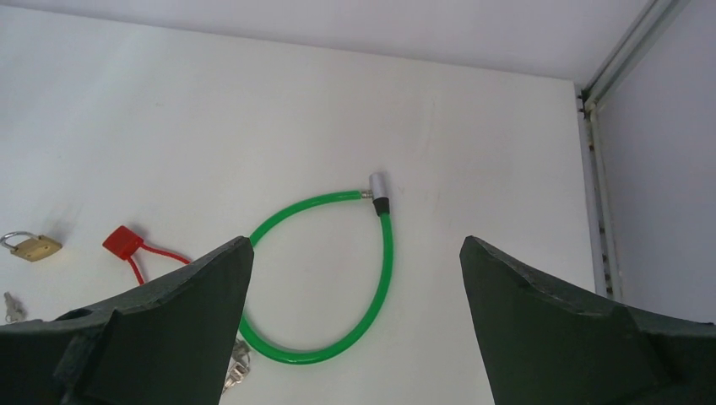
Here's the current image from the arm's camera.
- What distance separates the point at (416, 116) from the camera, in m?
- About 0.562 metres
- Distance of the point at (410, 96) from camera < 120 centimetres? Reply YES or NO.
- YES
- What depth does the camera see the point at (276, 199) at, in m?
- About 0.495 metres
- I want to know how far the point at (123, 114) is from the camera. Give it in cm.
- About 56.9 centimetres
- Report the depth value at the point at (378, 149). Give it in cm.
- About 53.3 centimetres
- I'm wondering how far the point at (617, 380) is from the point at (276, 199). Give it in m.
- About 0.463 metres
